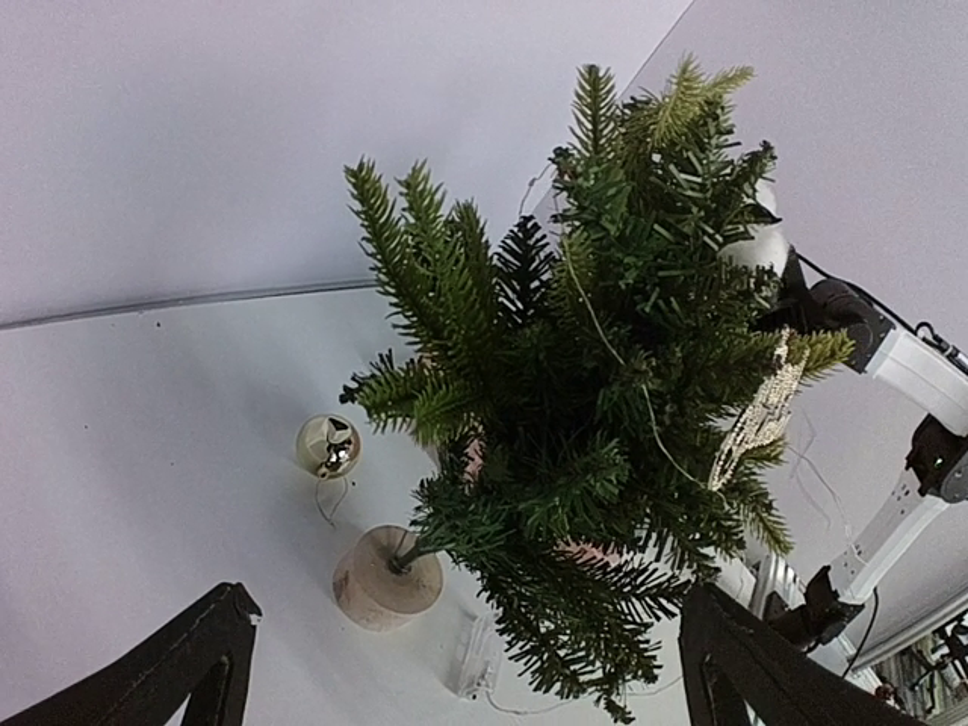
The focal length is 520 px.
Does the TCP fall short of the glittery gold script ornament after 42mm along its heading?
=> Yes
Where's the glittery gold script ornament relative to the claw, left or right? Tell me briefly.
=> Should be right.
